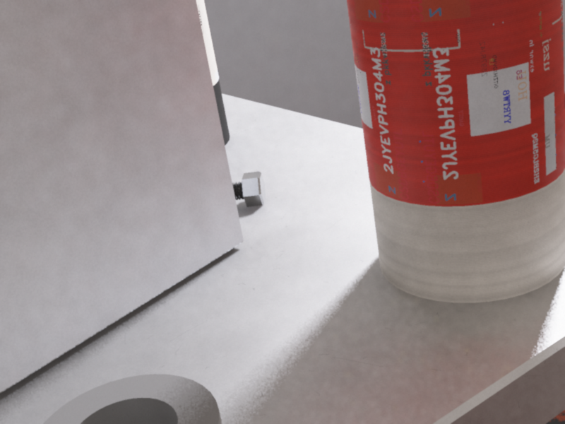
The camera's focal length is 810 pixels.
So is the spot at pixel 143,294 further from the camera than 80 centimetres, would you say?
nope
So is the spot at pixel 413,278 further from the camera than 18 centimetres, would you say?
yep
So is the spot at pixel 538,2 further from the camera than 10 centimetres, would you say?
yep
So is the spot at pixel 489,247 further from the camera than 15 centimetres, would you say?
yep
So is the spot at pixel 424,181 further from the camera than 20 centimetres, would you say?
yep
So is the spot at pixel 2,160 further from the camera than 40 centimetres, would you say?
nope
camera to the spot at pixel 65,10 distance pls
29.1 centimetres
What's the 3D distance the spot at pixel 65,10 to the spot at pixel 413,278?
16.3 centimetres
